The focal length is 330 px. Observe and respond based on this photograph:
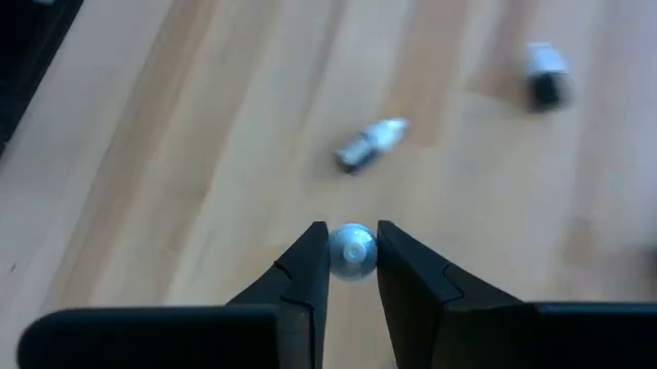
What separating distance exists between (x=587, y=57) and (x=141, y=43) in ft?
1.03

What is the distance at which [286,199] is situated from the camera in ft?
0.69

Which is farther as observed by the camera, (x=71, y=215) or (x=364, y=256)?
(x=71, y=215)

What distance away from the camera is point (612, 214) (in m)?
0.21

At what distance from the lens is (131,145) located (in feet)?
0.71

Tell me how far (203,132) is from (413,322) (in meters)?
0.19

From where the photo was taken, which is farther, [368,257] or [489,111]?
[489,111]

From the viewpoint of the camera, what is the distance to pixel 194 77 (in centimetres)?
22.7

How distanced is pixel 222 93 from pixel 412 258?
0.19 metres

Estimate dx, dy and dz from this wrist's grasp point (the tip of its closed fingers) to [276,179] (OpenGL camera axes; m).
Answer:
(-0.042, 0.021, -0.105)

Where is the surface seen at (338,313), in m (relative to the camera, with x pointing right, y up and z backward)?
(0.008, -0.078, -0.199)

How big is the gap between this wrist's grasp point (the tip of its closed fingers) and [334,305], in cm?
10.6

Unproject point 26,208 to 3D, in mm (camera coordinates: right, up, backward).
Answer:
(-191, -16, -210)

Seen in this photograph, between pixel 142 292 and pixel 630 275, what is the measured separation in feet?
0.98

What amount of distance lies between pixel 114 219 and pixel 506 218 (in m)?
0.25

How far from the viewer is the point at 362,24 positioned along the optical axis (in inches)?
9.27

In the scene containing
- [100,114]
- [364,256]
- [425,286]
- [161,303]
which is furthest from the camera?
[100,114]

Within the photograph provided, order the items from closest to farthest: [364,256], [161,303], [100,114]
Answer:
[364,256] < [161,303] < [100,114]

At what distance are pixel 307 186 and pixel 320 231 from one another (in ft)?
0.39

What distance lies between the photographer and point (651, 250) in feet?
0.67

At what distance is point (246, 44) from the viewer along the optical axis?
0.761ft

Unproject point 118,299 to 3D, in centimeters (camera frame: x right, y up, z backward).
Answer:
(-12.5, -7.1, -20.0)

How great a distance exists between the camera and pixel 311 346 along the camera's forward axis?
64 millimetres

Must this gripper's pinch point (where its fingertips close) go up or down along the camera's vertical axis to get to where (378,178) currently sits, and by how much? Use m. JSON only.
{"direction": "up", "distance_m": 0.021}

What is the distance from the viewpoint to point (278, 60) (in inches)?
9.05

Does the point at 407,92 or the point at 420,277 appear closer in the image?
the point at 420,277

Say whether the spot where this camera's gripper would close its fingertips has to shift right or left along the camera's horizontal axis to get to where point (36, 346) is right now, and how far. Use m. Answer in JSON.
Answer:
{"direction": "left", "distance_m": 0.041}
